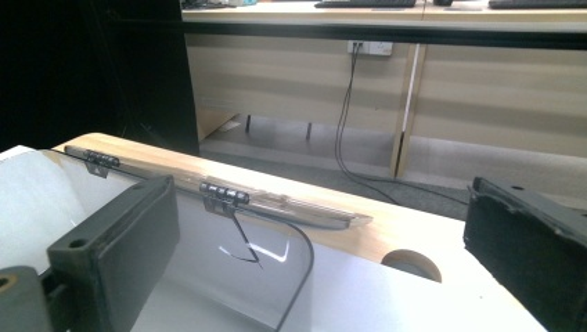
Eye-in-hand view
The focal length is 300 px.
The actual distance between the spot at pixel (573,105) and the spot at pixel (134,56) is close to 1.65 meters.
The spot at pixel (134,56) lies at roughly 1.24 meters from the camera.
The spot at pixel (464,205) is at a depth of 1.31 meters.
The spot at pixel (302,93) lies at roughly 1.40 meters from the camera.
